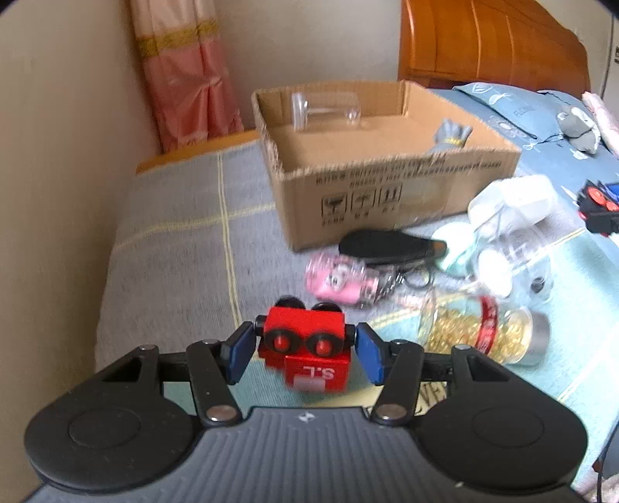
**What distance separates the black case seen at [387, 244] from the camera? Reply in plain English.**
Measured from the camera, the black case seen at [387, 244] is 8.6 inches away.

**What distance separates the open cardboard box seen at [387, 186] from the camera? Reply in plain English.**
Measured from the camera, the open cardboard box seen at [387, 186] is 8.3 inches away.

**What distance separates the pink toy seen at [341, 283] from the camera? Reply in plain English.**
Measured from the camera, the pink toy seen at [341, 283] is 7.7 inches away.

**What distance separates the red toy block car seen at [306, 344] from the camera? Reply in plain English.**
Measured from the camera, the red toy block car seen at [306, 344] is 5.3 inches away.

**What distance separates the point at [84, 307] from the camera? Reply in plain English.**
Measured from the camera, the point at [84, 307] is 10.2 inches away.

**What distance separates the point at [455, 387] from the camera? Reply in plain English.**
Measured from the camera, the point at [455, 387] is 2.7 inches away.

